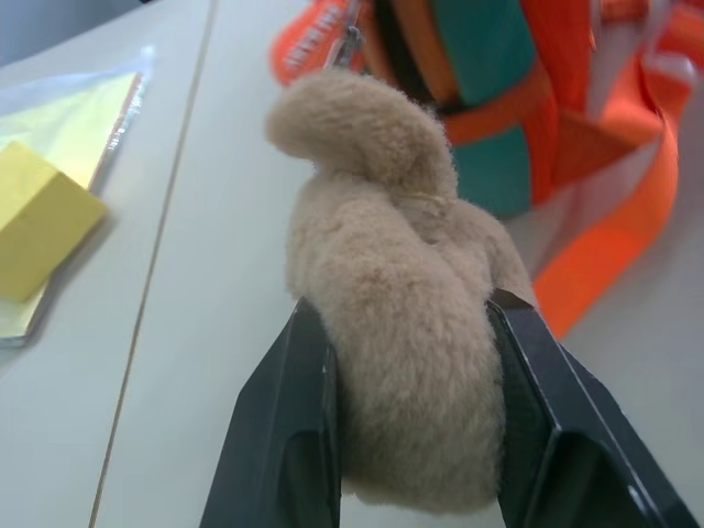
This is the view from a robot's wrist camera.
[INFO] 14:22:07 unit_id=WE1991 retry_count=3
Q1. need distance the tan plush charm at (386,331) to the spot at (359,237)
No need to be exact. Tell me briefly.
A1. roughly 2 cm

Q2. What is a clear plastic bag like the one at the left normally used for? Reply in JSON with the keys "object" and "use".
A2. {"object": "clear plastic bag", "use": "holding and protecting items"}

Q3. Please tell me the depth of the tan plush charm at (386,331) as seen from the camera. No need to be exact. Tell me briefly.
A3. Somewhere near 6 cm.

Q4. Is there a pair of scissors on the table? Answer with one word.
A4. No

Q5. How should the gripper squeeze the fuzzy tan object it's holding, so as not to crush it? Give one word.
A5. Gently

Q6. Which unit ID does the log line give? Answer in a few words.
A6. Unit ID WE1991

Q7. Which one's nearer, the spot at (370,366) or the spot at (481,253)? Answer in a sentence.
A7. It looks like the spot at (370,366) is nearer.

